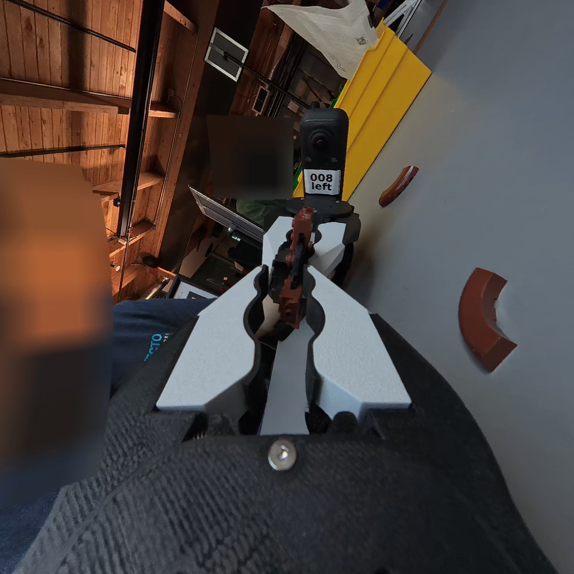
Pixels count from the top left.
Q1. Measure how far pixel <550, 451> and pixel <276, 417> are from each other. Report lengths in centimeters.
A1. 27.4 cm

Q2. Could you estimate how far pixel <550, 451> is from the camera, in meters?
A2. 0.082 m

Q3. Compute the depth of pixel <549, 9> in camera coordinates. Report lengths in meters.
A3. 0.183 m

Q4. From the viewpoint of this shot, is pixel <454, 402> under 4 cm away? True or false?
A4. false

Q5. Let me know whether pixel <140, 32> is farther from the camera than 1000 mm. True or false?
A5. true

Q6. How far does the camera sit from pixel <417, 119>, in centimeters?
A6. 33.2 cm

